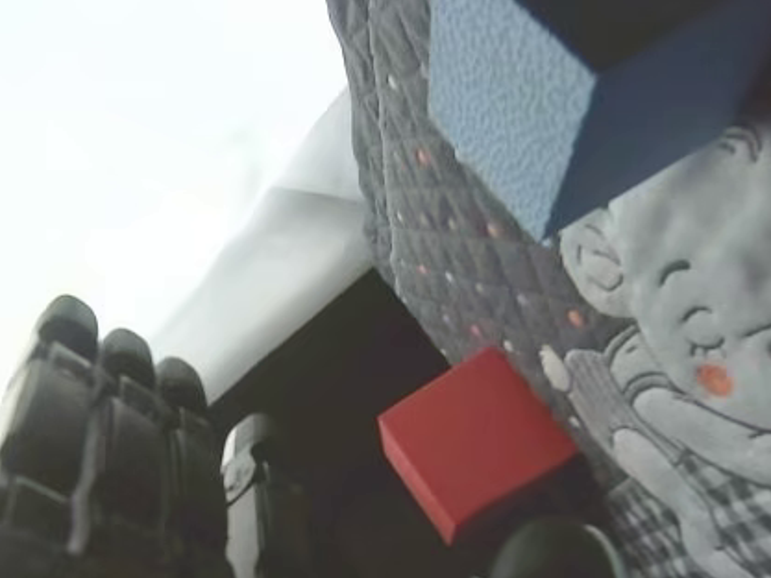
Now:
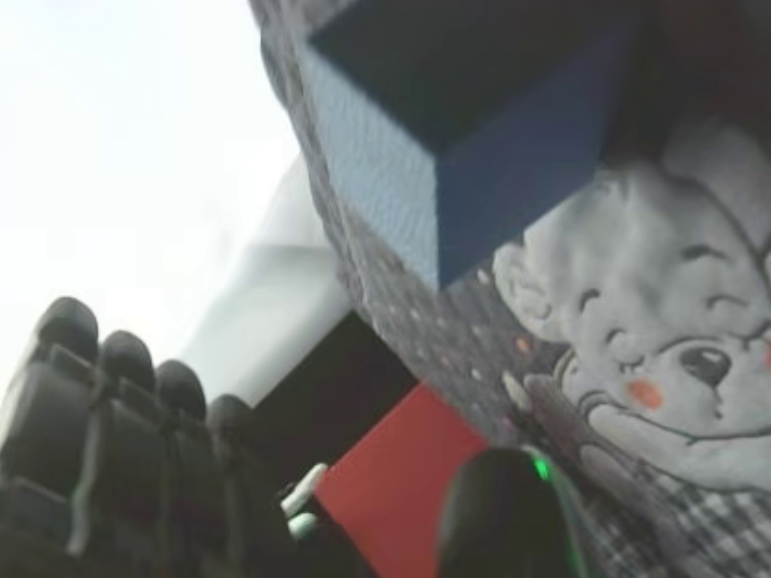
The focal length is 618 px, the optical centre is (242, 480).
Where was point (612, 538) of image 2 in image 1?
[628, 526]
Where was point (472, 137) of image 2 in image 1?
[641, 57]
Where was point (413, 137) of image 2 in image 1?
[571, 49]
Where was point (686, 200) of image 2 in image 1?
out of view
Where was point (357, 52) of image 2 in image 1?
out of view
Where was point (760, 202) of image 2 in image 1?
out of view
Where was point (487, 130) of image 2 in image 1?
[657, 51]
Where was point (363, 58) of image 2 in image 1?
out of view
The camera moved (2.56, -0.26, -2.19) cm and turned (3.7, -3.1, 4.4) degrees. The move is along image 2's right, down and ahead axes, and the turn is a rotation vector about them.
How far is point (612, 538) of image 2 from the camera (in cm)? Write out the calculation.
In image 1: (628, 526)
Lens distortion: small
With the camera's turn undone = (628, 526) rotated by (-3.7, 3.1, -4.4) degrees = (683, 536)
Disparity in x = 683 - 612 = 71 px
Pixels from centre = 683 - 242 = 441 px
Depth = (focal length * move right - pixels from centre * move ahead) / disparity = (618 * 2.56 - 441 * (-2.19)) / 71 = (1582.08 - (-965.79)) / 71 = 2547.87 / 71 = 35.9 cm
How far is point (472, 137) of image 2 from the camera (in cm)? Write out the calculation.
In image 1: (641, 57)
Lens distortion: too large to triangulate
Depth by eye: about 14.0 cm
